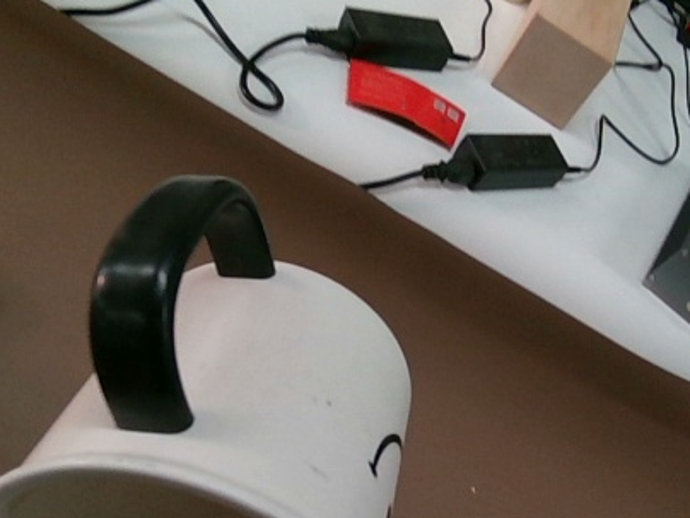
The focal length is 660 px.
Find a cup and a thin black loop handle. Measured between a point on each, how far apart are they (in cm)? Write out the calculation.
Cup: pixel (219, 467), depth: about 12.2 cm
Thin black loop handle: pixel (130, 322), depth: about 11.4 cm
Difference in the image plane: about 3.0 cm
Depth difference = 12.2 - 11.4 = 0.8 cm
Straight-line distance = sqrt(difference in the image plane^2 + depth difference^2) = sqrt(3.0^2 + 0.8^2) = 3.1 cm
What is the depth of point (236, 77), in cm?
55.4
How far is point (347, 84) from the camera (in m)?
0.608
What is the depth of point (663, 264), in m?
0.629
